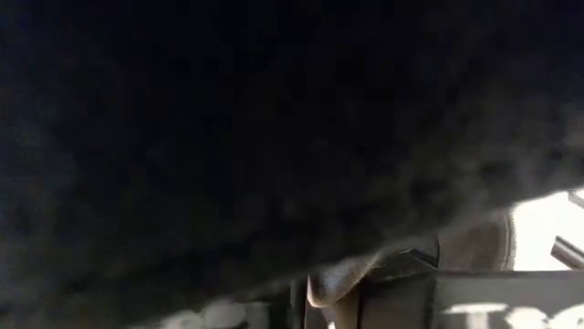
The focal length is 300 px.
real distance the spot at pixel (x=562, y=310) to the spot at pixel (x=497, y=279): 0.9 cm.
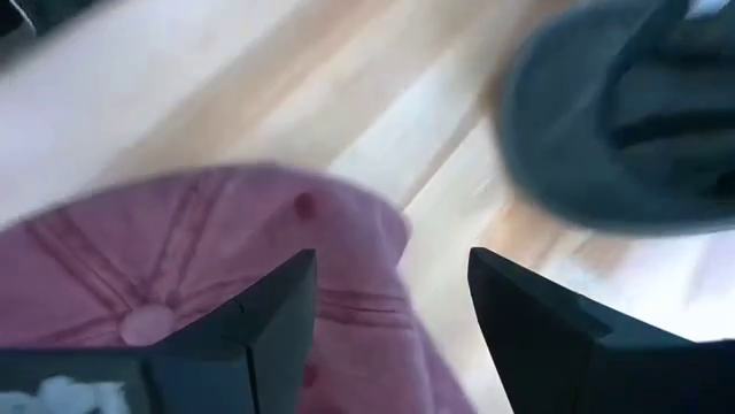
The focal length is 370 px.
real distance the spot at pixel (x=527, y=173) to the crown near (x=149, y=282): 21.5 cm.
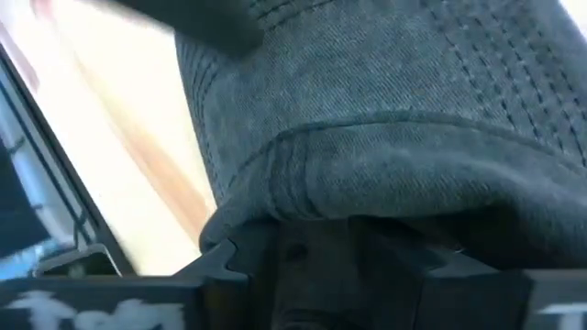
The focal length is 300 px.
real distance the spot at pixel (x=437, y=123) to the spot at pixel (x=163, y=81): 16.5 cm.
